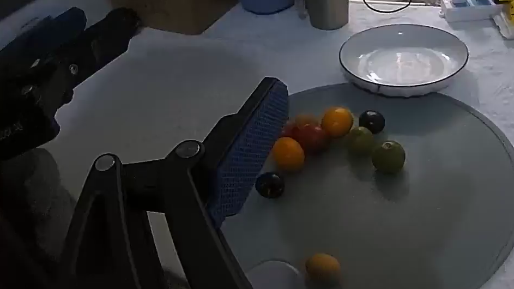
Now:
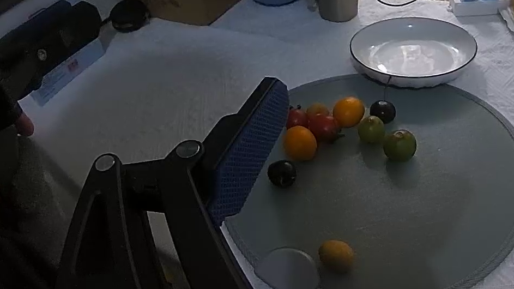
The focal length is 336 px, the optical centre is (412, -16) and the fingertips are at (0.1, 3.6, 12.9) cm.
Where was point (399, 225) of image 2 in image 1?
[388, 237]
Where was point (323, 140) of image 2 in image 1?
[311, 151]
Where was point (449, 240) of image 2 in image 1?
[439, 252]
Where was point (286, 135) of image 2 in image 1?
[275, 146]
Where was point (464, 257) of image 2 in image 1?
[454, 269]
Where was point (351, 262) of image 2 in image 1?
[339, 275]
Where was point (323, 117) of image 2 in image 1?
[311, 128]
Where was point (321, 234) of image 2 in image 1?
[309, 247]
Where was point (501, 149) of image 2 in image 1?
[493, 158]
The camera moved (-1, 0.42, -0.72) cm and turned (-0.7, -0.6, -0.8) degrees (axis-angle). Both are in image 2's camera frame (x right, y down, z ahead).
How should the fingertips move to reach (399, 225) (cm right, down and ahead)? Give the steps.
In image 1: (388, 237)
Lens distortion: too large to triangulate
Depth ≈ 22.8 cm
Right of the camera ≈ -1.1 cm
Down from the camera ≈ 20.1 cm
From the fingertips = (right, down, depth) - fingertips = (-1.1, 20.1, 22.8) - (0.1, 3.6, 12.9) = (-1.2, 16.5, 9.9) cm
Would the fingertips close on that exact spot? no
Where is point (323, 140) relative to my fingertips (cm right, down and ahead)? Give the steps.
In image 1: (311, 151)
Lens distortion: too large to triangulate
Depth ≈ 31.0 cm
Right of the camera ≈ -9.2 cm
Down from the camera ≈ 16.0 cm
From the fingertips = (right, down, depth) - fingertips = (-9.2, 16.0, 31.0) - (0.1, 3.6, 12.9) = (-9.3, 12.4, 18.1) cm
Would the fingertips close on that exact spot? no
